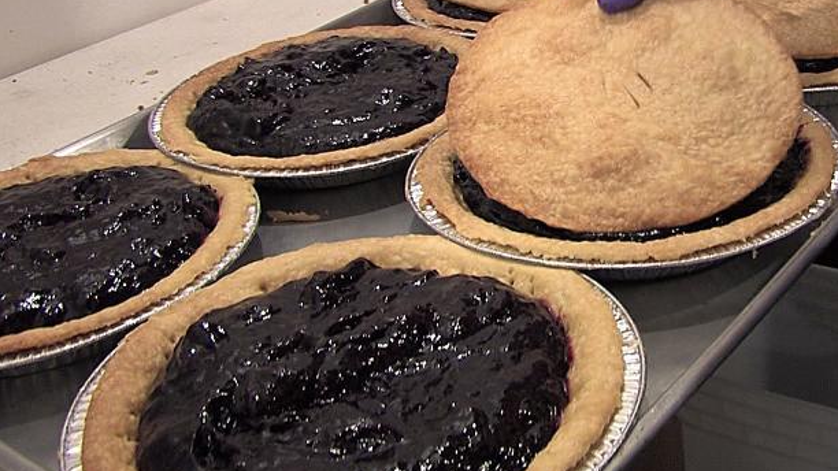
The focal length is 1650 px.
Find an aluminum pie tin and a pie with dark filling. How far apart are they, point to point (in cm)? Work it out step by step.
Aluminum pie tin: at (638, 267), depth: about 88.4 cm
Pie with dark filling: at (625, 129), depth: about 94.1 cm
Gap in the image plane: about 7.5 cm
Depth gap = 94.1 - 88.4 = 5.7 cm
Straight-line distance = sqrt(gap in the image plane^2 + depth gap^2) = sqrt(7.5^2 + 5.7^2) = 9.4 cm
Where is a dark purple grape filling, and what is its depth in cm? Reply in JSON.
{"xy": [716, 219], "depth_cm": 92.7}
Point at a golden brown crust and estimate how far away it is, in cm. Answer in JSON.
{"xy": [620, 252], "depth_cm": 88.8}
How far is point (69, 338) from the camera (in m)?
0.863
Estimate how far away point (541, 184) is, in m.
0.922
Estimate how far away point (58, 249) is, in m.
0.922
